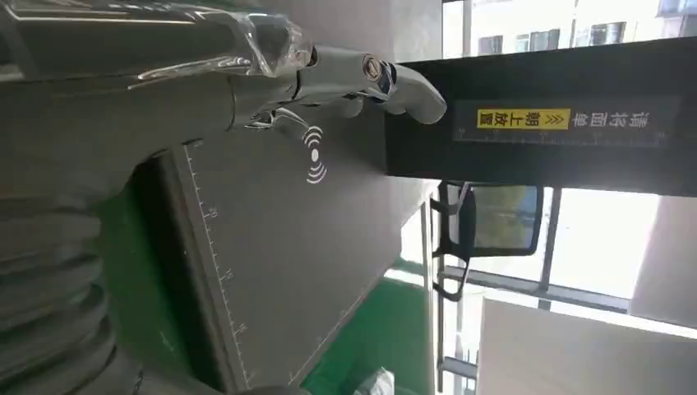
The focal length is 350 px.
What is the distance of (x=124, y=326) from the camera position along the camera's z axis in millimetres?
228

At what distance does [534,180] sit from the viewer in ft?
1.20

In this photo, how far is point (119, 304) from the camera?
0.737ft

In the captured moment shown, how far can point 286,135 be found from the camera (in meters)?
0.31

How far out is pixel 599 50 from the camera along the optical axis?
31.1cm

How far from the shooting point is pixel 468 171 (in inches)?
15.95
